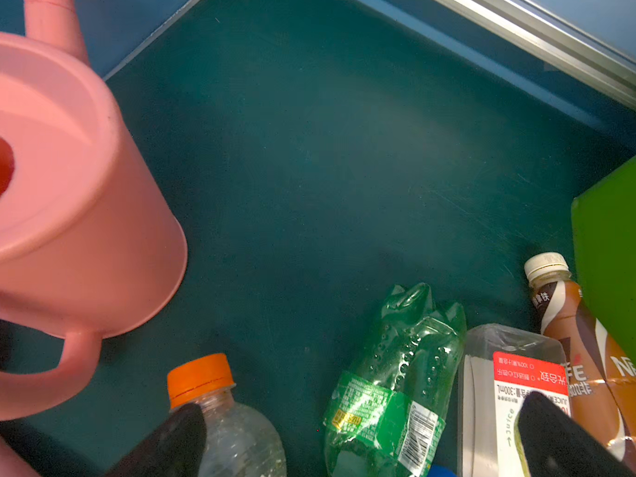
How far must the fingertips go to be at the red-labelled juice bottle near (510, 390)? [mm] The gap between the jaw tips and the red-labelled juice bottle near (510, 390) is about 149 mm.
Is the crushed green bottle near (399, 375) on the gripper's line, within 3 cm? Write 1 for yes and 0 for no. 0
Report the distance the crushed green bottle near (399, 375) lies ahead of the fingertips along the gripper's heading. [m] The fingertips would draw even with the crushed green bottle near (399, 375) after a forward move of 0.07 m.
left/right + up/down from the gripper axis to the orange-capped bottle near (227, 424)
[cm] To line the gripper up with the orange-capped bottle near (227, 424) in its own frame, it should move 6 cm to the left and 6 cm down.
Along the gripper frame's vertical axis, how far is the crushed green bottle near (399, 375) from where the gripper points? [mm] For the arm to point straight at the crushed green bottle near (399, 375), its up/down shift in the gripper's own frame is 66 mm down.
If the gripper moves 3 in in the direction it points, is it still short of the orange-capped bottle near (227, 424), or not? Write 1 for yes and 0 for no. 0
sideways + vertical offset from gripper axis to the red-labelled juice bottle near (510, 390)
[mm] The sideways and vertical offset from the gripper's axis to the red-labelled juice bottle near (510, 390) is 99 mm to the right and 83 mm down.
